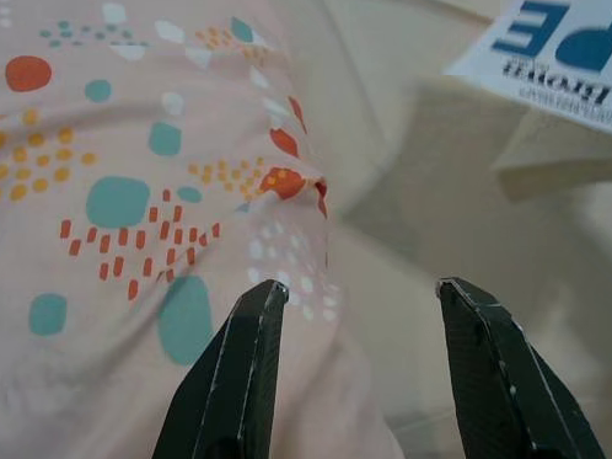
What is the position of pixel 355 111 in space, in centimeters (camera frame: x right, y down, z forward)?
(4.2, -10.2, 42.8)

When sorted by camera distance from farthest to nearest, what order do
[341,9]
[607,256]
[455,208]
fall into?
[341,9] > [455,208] > [607,256]

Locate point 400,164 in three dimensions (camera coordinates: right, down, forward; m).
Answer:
(0.072, -0.050, 0.381)

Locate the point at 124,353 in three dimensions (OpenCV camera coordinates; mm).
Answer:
(-73, 50, 205)

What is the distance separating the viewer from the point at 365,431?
24.2cm

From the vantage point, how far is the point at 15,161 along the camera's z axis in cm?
23.3

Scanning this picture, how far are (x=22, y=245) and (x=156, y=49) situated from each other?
0.147 m

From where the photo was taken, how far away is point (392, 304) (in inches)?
12.39

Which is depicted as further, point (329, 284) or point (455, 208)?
point (455, 208)

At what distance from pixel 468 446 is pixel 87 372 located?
16.0 cm

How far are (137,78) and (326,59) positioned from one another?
244 mm

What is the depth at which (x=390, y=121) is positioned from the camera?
41.3cm

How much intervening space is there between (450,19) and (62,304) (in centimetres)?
44.3

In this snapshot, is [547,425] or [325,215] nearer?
[547,425]

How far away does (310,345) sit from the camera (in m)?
0.232

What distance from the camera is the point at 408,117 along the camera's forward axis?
1.349 ft

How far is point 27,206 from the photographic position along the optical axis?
8.85 inches

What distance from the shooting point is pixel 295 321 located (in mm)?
234

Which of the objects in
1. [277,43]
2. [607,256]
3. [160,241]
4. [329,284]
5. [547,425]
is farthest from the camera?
[277,43]

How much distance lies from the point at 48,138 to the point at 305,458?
19.2cm

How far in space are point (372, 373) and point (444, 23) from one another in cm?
35.8

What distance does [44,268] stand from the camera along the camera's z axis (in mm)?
212

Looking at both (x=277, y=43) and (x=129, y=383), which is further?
(x=277, y=43)
